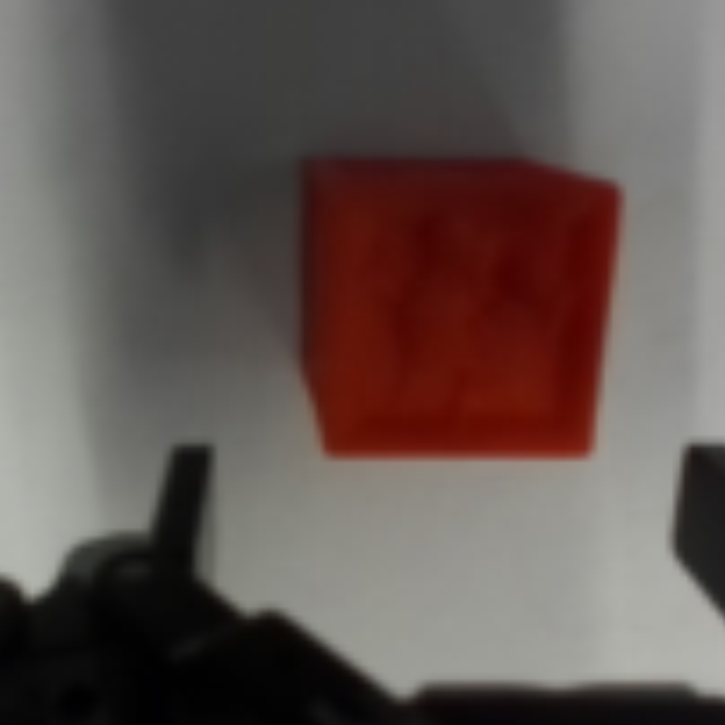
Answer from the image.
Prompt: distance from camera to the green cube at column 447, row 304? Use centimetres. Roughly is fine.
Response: I don't see any green cube in this image.

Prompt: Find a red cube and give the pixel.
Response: column 455, row 305

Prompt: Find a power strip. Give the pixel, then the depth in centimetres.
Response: There isn't a power strip in this view.

